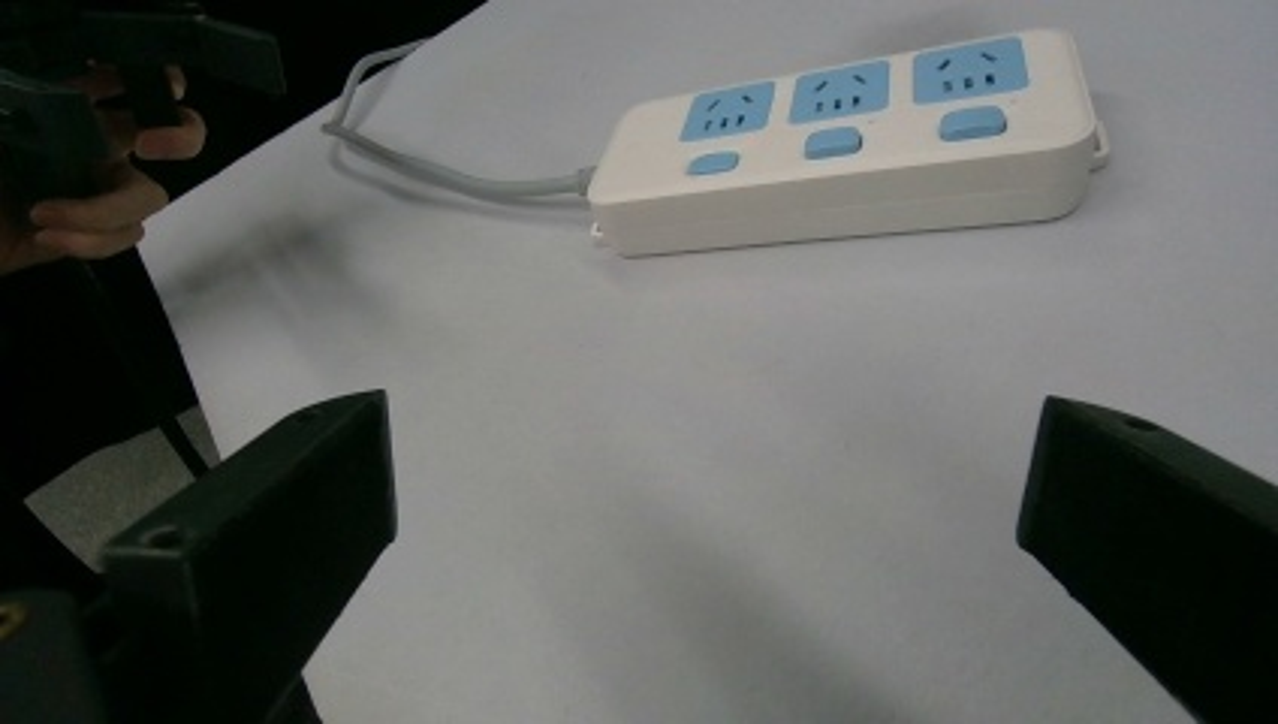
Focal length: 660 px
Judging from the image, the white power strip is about 6.2 inches long.
